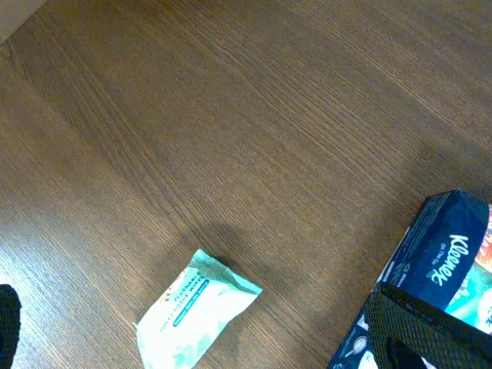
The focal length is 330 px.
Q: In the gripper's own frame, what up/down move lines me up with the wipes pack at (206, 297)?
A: down 5.6 in
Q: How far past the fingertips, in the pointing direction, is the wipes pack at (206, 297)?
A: 5.7 in
